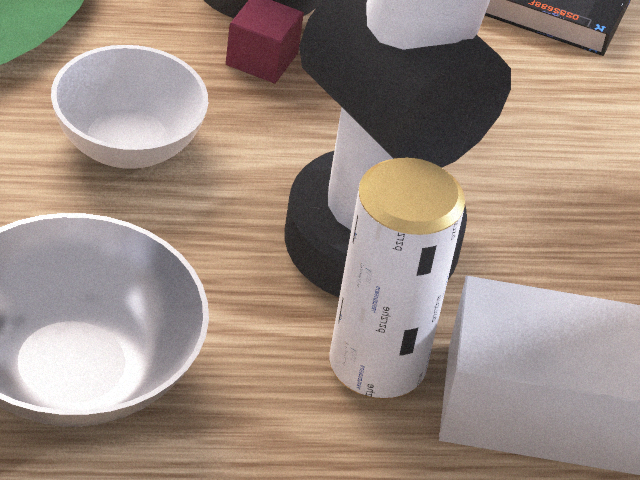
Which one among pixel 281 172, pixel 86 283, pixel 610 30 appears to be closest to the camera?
pixel 86 283

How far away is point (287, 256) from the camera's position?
43.90 inches

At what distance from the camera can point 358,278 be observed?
99.2 cm

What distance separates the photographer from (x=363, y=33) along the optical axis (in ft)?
3.297

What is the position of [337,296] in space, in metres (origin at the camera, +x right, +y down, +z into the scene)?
(0.010, 0.031, 1.091)

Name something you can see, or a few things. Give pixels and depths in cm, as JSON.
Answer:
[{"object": "can", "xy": [395, 276], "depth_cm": 97.7}]

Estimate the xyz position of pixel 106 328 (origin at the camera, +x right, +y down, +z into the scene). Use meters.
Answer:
(-0.115, 0.047, 1.057)

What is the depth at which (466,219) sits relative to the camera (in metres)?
1.107

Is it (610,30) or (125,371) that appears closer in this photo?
(125,371)

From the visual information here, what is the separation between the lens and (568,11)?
1.270 metres

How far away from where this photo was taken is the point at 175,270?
41.14 inches

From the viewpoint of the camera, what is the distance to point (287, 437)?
1.024 m

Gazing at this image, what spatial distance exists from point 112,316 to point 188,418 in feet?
0.251

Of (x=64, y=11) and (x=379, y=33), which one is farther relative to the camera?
(x=64, y=11)

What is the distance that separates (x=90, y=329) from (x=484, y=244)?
0.238 m

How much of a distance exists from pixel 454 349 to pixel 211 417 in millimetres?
132

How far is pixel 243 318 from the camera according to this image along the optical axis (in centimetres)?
107.8

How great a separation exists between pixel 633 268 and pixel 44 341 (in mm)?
343
